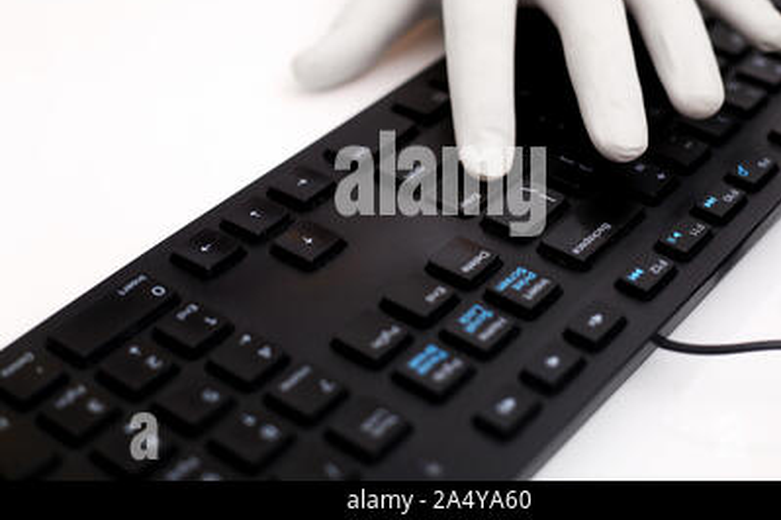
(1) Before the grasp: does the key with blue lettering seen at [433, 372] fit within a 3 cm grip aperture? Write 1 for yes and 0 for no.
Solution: 1
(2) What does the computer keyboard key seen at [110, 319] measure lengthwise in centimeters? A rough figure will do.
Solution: Looks like 3 cm.
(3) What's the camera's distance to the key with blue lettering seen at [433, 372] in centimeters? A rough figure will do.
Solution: About 40 cm.
